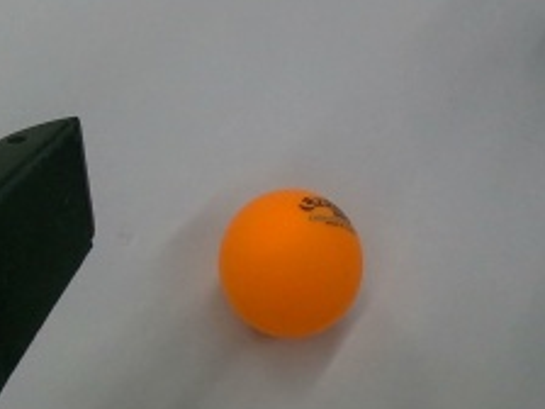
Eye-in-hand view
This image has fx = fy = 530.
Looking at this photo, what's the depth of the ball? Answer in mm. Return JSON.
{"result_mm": 134}
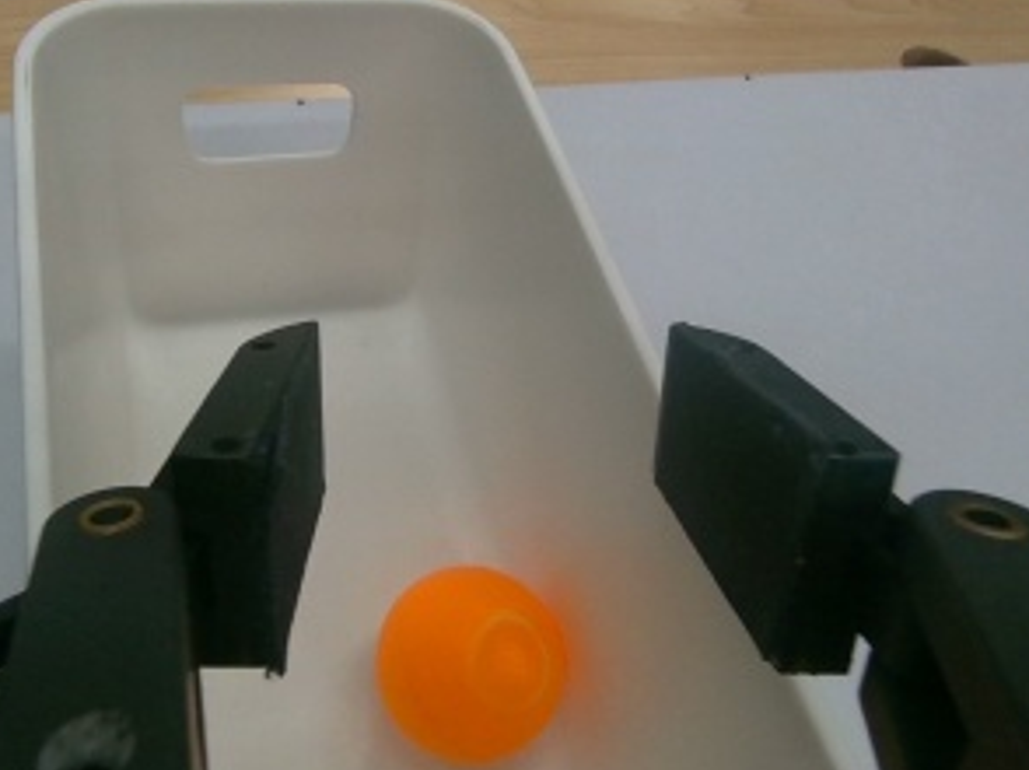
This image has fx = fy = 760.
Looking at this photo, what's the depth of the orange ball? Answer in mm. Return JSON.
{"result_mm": 171}
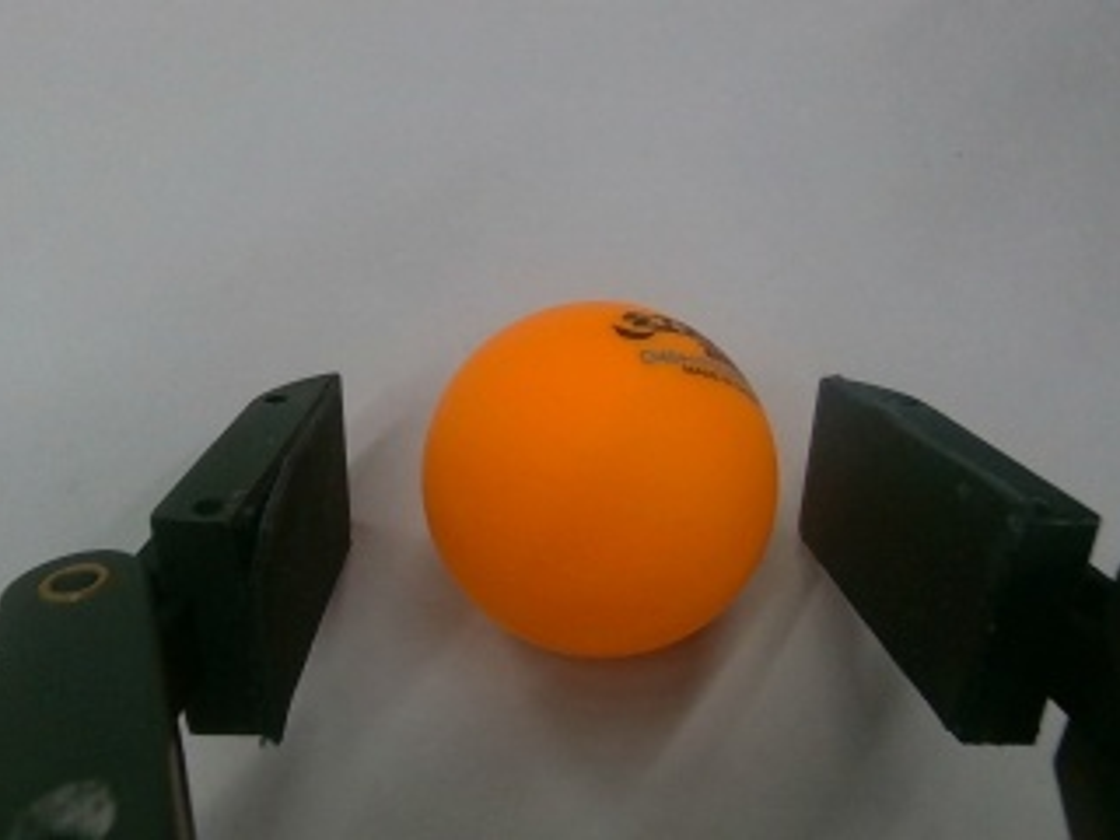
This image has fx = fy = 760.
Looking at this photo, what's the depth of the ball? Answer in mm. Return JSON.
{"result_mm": 74}
